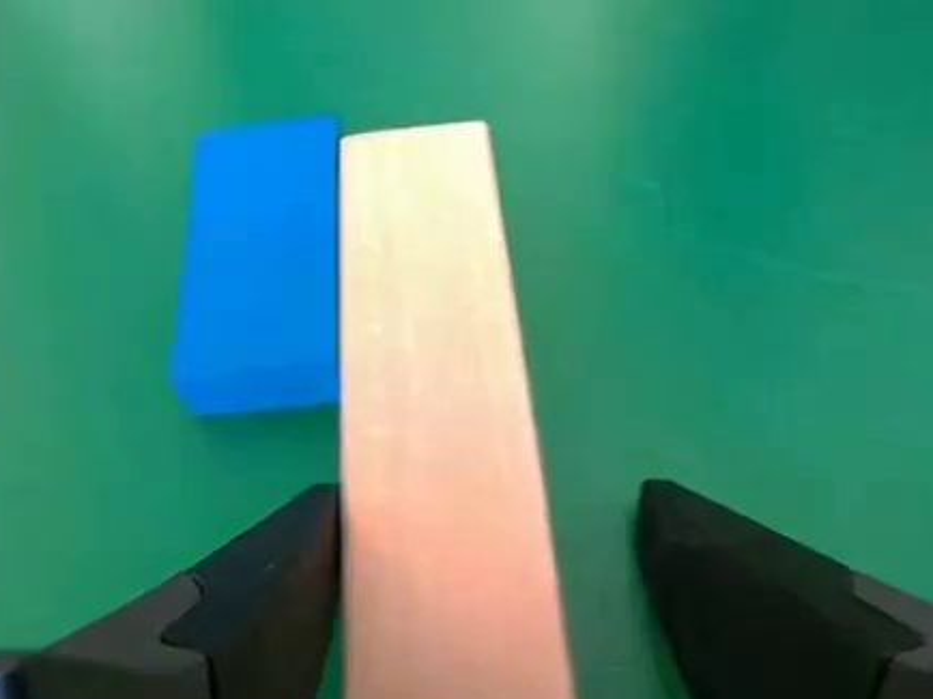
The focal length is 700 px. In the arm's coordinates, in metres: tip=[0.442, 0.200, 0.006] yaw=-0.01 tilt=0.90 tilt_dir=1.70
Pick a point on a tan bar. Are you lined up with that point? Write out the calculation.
Tan bar: at (431, 409)
Where the gripper would land if lowered straight down: (489, 509)
Error right in the picture ≈ -0.007 m
Error up in the picture ≈ 0.010 m
Picture right, in the arm's axes = (cos(yaw), sin(yaw)) = (cos(-0.01), sin(-0.01)) = (1.000, -0.010)
Picture up, in the arm's axes = (-sin(yaw), cos(yaw)) = (0.010, 1.000)
Move = error right × picture right + error up × picture up = -0.007 × (1.000, -0.010) + 0.010 × (0.010, 1.000) = (-0.007, 0.010) m
New position = tip + move = (0.442, 0.200) + (-0.007, 0.010) = (0.435, 0.210) m
Distance to move = √((-0.007)² + 0.010²) = 0.012 m
Lined up (within 0.02 m)? 0.012 < 0.02, so yes
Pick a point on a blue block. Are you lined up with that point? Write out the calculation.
Blue block: at (254, 263)
Where the gripper would land if lowered straight down: (489, 509)
Error right in the picture ≈ -0.038 m
Error up in the picture ≈ 0.043 m
Picture right, in the arm's axes = (cos(yaw), sin(yaw)) = (cos(-0.01), sin(-0.01)) = (1.000, -0.010)
Picture up, in the arm's axes = (-sin(yaw), cos(yaw)) = (0.010, 1.000)
Move = error right × picture right + error up × picture up = -0.038 × (1.000, -0.010) + 0.043 × (0.010, 1.000) = (-0.038, 0.043) m
New position = tip + move = (0.442, 0.200) + (-0.038, 0.043) = (0.404, 0.243) m
Distance to move = √((-0.038)² + 0.043²) = 0.057 m
Lined up (within 0.02 m)? 0.057 ≥ 0.02, so no
